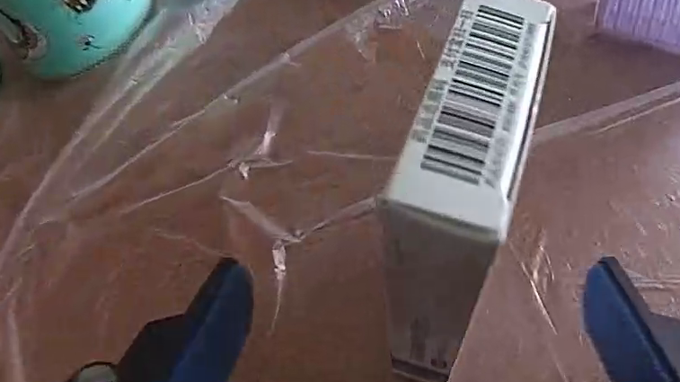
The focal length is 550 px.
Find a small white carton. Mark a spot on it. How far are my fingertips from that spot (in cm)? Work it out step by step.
Where the fingertips would meet: at (414, 279), depth ≈ 13.1 cm
Small white carton: at (466, 132), depth ≈ 7.8 cm
Forward = object depth - fingertip depth = 7.8 - 13.1 = -5.3 cm
Right of the fingertips ≈ 0.7 cm
Down from the fingertips ≈ -3.5 cm
Total distance = √(forward² + right² + down²) = √((-5.3)² + 0.7² + (-3.5)²) = 6.4 cm
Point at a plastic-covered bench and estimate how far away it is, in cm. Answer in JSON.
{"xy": [646, 177], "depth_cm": 17.9}
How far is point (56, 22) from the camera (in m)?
0.209
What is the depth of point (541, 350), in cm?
14.5
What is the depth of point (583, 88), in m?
0.206
